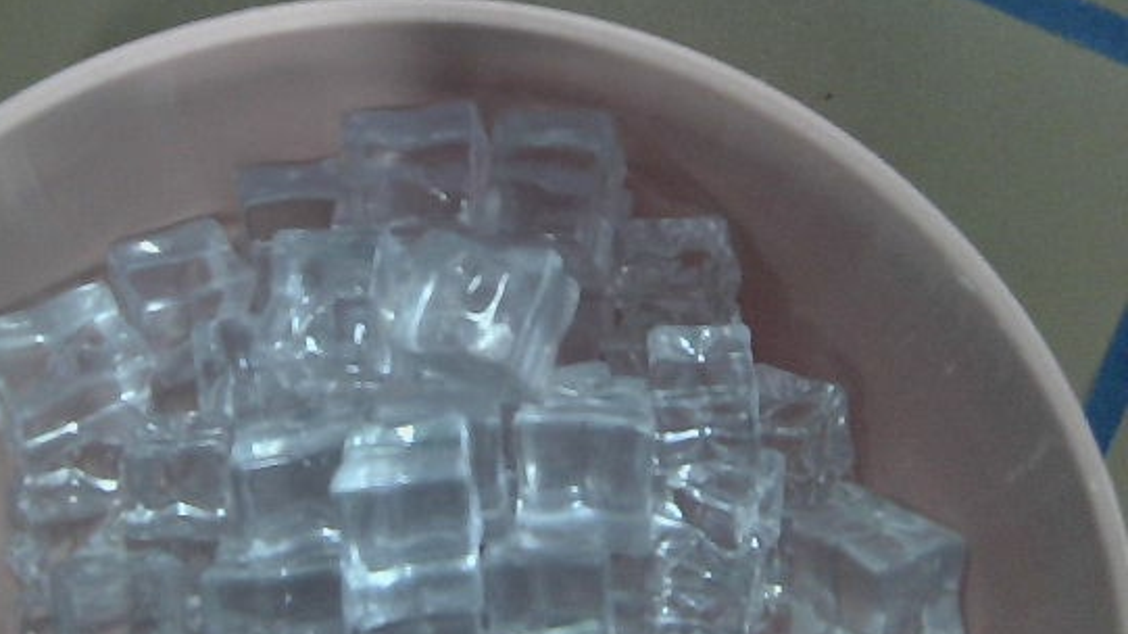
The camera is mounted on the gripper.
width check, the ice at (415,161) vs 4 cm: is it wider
nope
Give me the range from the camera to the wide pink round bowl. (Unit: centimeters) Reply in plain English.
The wide pink round bowl has a depth from the camera of 15.0 cm.
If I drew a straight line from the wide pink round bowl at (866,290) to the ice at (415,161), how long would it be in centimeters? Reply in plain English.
The real-world distance between the wide pink round bowl at (866,290) and the ice at (415,161) is approximately 7.4 cm.
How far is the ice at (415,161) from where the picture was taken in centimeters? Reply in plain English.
From the look of it, the ice at (415,161) is 16.2 cm from the camera.
